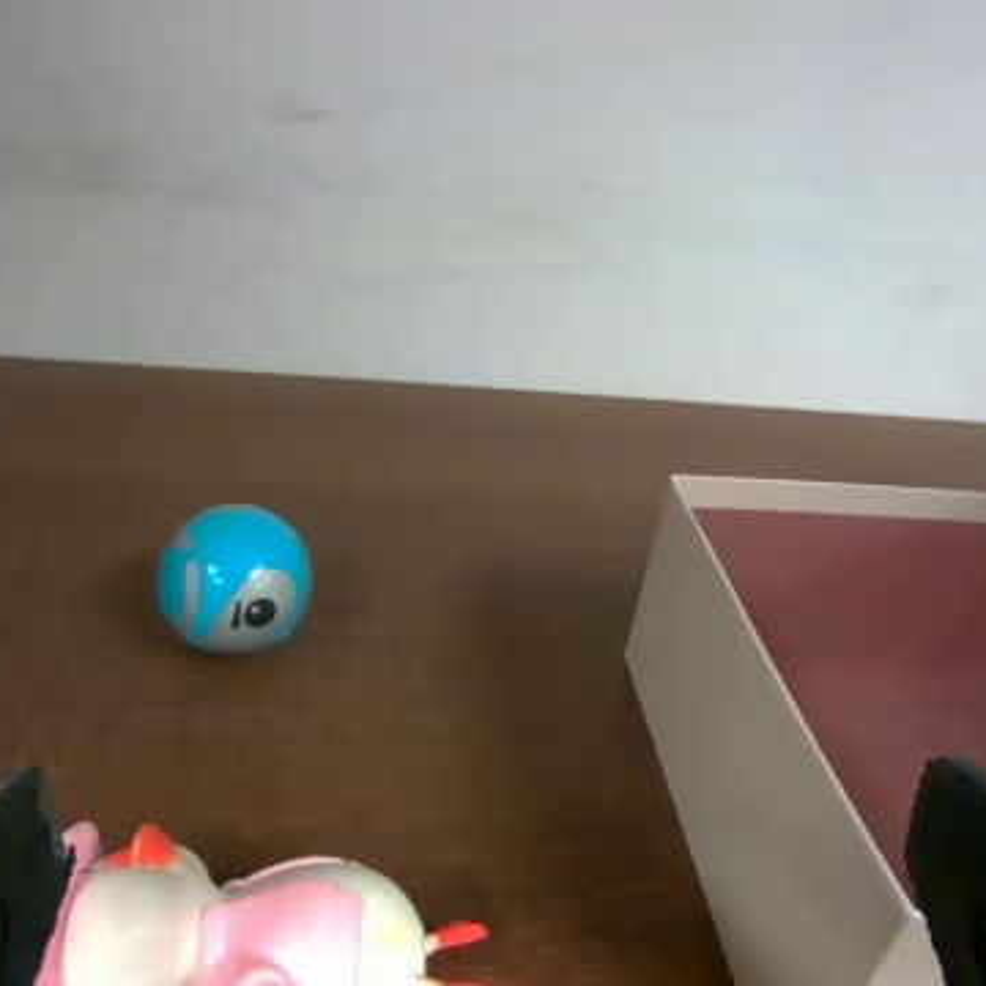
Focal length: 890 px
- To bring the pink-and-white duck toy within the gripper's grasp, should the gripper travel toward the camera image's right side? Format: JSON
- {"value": "no"}
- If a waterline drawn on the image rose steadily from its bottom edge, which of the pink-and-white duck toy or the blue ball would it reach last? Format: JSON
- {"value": "the blue ball"}
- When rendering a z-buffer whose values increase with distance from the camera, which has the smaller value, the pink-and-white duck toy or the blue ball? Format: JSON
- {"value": "the pink-and-white duck toy"}
